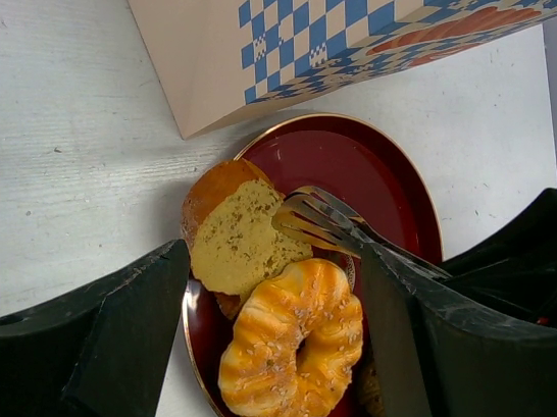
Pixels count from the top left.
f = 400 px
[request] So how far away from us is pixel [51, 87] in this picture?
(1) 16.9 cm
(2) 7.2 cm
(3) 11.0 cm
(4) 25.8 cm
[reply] (4) 25.8 cm
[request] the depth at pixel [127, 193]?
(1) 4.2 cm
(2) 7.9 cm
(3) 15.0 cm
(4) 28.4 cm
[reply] (4) 28.4 cm
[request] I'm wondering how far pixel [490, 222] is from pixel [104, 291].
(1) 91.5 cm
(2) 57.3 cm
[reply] (2) 57.3 cm
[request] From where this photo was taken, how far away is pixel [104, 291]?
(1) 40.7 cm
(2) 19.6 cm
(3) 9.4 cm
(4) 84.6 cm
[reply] (3) 9.4 cm
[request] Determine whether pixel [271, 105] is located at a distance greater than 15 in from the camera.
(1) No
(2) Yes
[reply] (1) No
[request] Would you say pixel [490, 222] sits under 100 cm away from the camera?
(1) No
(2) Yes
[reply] (2) Yes
